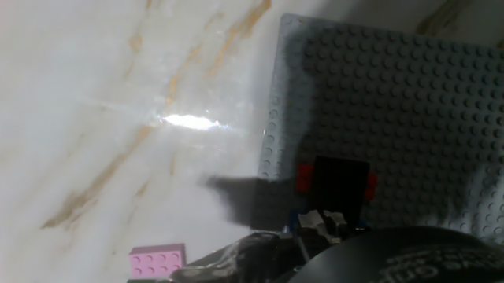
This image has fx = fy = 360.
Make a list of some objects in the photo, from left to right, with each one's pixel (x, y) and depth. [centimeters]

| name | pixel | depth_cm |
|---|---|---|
| pink lego brick | [161, 261] | 22.3 |
| gray lego baseplate | [426, 114] | 22.3 |

